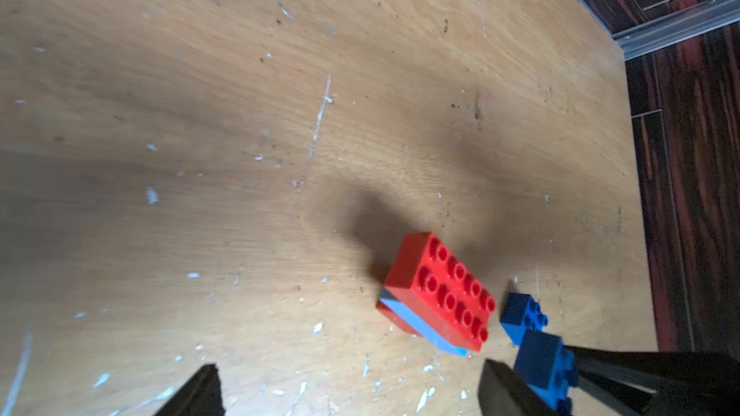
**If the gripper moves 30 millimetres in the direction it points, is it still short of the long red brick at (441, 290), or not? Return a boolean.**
True

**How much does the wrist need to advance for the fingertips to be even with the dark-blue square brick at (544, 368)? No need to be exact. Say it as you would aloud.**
Sixty-five millimetres

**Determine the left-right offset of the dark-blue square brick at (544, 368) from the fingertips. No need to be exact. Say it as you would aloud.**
Right: one hundred fourteen millimetres

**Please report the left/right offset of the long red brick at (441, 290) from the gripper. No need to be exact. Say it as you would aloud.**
Right: forty-nine millimetres

